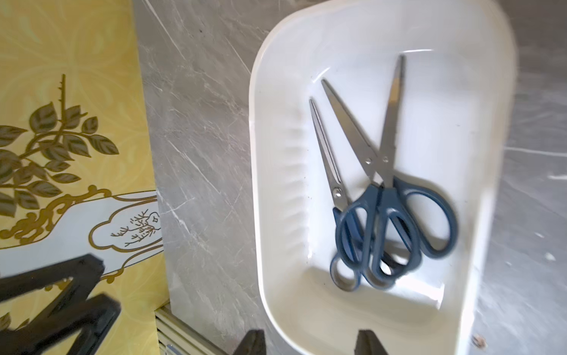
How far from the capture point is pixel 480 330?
18.1 centimetres

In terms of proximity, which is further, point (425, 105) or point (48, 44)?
point (48, 44)

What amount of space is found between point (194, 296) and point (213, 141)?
0.254m

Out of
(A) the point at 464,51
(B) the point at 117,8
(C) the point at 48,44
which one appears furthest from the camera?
(B) the point at 117,8

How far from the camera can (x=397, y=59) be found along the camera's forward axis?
0.640 ft

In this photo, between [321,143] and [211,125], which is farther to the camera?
[211,125]

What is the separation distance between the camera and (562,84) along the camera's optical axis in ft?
0.466

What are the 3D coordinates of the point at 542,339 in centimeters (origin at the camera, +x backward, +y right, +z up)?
(-15.9, 18.3, -10.6)

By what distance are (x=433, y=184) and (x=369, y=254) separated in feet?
0.245

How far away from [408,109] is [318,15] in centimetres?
9.1

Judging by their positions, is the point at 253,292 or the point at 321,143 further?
the point at 253,292

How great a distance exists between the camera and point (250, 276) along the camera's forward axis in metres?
0.335

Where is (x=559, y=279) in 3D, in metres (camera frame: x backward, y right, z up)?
(-0.150, 0.182, -0.063)

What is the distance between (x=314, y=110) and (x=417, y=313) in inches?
7.62

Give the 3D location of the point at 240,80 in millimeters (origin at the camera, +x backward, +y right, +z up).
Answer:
(-296, -46, 99)

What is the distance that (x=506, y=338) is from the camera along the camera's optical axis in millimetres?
171

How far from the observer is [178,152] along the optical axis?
0.391 m

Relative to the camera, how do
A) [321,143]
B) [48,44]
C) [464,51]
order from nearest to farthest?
[464,51], [321,143], [48,44]

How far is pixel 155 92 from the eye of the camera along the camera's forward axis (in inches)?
15.86

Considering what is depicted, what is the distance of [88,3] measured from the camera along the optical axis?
388 mm

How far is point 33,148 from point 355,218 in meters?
0.441

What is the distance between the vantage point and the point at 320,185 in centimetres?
25.3

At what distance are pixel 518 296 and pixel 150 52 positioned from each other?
0.489 meters
